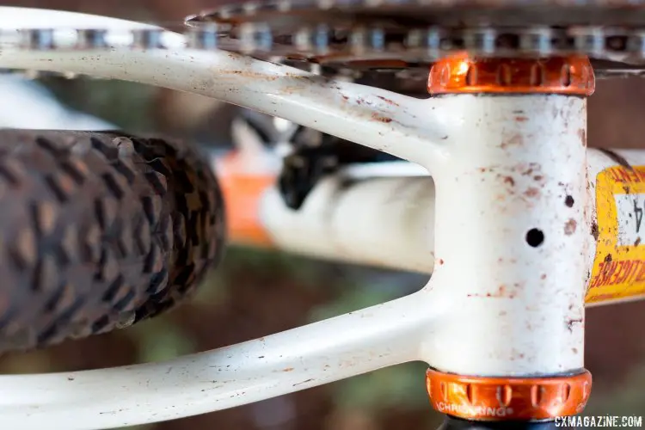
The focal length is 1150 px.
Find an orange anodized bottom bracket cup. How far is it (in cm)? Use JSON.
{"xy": [512, 75], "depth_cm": 28.7}
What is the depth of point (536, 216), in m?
0.287
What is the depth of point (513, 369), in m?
0.288
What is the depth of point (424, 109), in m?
0.297
